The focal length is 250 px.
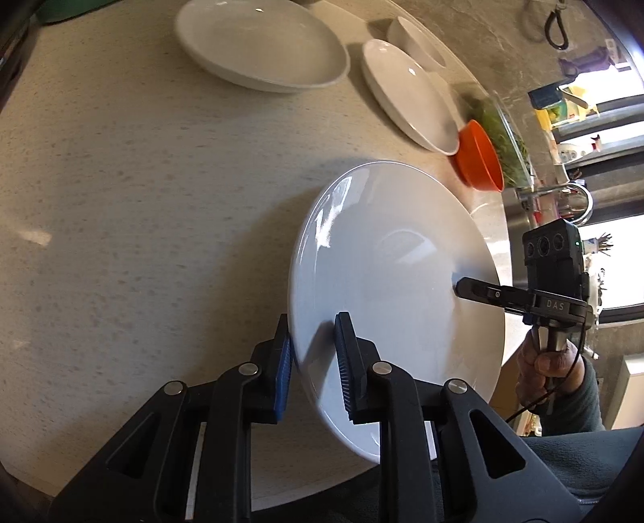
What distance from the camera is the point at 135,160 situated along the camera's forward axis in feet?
0.38

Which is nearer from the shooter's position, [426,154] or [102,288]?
[102,288]

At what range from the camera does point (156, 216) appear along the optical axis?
0.397 ft

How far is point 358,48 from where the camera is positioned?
251mm

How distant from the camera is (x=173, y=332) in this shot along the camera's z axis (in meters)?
0.12

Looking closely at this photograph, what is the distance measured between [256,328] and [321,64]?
0.24 meters

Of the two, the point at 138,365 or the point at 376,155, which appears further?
the point at 376,155

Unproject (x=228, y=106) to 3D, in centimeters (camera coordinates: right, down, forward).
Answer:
(-6.4, -11.4, 15.0)

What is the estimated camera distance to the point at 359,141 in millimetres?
212

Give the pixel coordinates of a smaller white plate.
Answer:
(411, 97)

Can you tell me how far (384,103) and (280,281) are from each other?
225 mm

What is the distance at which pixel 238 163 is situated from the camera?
0.497 ft

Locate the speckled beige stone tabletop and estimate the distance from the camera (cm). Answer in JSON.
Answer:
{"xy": [133, 209], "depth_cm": 11.4}

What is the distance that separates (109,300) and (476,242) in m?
0.28

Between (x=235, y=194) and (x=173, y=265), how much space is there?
2.32 inches

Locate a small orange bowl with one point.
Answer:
(481, 157)

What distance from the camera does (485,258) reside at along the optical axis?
0.630ft

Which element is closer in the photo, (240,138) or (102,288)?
(102,288)

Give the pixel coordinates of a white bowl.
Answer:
(419, 40)

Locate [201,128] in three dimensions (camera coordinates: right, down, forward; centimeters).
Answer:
(-7.7, -8.9, 13.9)

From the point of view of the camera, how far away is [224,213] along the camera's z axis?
14.4 centimetres

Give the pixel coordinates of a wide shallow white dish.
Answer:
[262,44]
